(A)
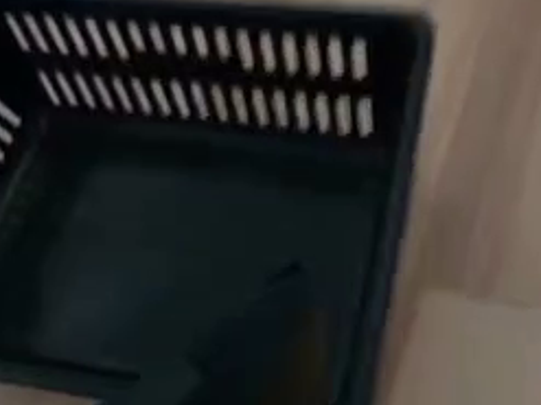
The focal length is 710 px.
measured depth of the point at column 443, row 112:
0.246 meters.
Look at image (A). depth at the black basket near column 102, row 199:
0.257 meters.
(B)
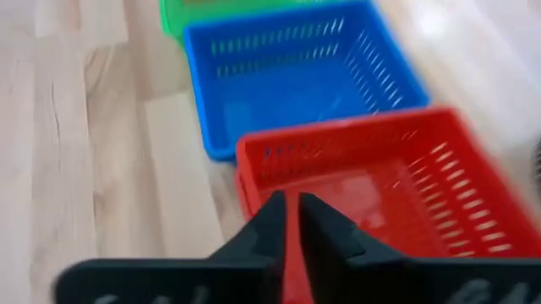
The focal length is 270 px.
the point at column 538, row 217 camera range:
0.232 meters.
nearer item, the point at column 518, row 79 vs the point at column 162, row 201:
The point at column 162, row 201.
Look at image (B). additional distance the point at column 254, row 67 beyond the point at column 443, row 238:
0.048 meters.
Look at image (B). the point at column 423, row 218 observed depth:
0.215 meters.
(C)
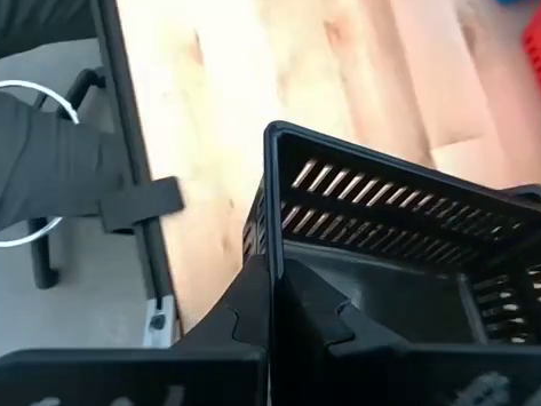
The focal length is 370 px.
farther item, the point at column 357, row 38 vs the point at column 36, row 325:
The point at column 36, row 325.
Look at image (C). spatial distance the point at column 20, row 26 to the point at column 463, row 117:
0.606 meters.
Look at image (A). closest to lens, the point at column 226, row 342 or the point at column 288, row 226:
The point at column 226, row 342.
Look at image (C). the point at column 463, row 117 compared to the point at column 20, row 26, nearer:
The point at column 463, row 117.
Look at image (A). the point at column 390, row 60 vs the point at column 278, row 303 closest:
The point at column 278, row 303.
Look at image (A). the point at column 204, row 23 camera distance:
0.217 meters.
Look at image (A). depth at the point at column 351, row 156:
0.243 meters.
